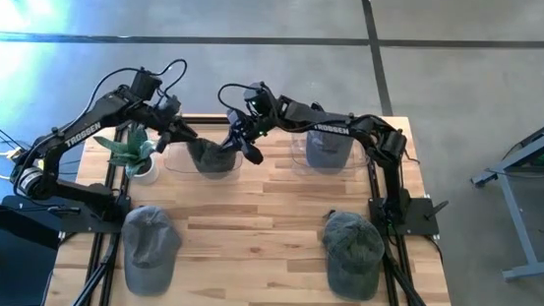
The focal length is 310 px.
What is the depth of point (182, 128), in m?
0.906
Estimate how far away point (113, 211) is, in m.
0.967
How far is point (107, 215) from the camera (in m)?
0.954
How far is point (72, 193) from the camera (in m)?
0.796
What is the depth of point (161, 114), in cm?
82.9
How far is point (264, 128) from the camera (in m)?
0.864
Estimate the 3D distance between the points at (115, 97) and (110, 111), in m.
0.045
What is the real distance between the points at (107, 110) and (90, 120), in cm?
4.7
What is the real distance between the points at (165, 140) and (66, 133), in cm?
22.3
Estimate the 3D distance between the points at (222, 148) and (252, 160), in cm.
10.6
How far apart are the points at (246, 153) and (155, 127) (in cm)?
25.8
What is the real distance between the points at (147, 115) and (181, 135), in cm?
10.5
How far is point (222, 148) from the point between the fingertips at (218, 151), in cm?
2.0
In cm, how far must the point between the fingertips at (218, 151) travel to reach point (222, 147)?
2.1
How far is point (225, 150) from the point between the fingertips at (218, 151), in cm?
2.3
